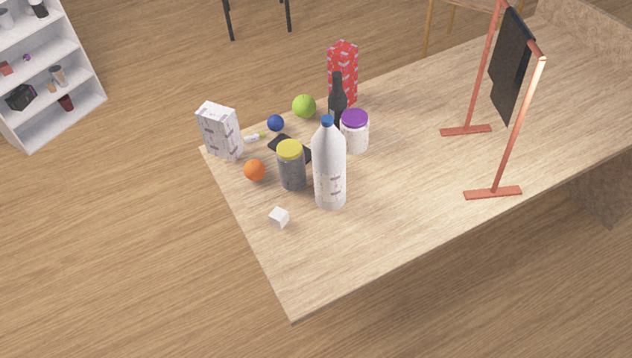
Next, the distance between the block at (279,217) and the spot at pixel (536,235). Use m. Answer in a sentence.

The Euclidean distance from the block at (279,217) to the spot at pixel (536,235) measures 1.29 metres.

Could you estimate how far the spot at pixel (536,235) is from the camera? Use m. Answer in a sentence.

In this image, the depth of the spot at pixel (536,235) is roughly 2.03 metres.

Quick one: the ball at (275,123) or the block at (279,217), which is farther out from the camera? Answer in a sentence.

Ranking the block at (279,217) and the ball at (275,123) by depth, the farther comes out as the ball.

